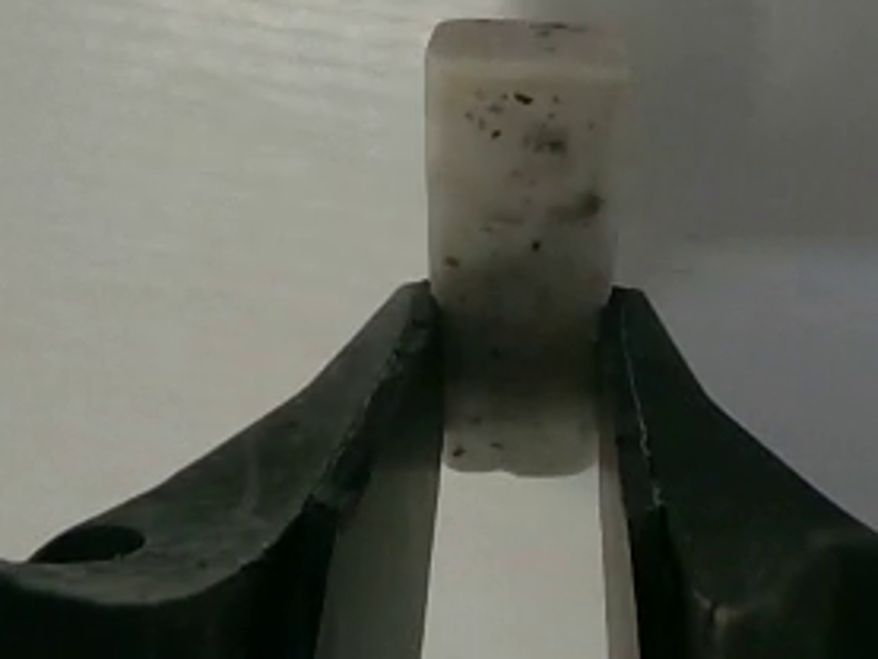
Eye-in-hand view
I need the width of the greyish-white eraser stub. 2 cm.
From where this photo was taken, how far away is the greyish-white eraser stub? 13 cm.
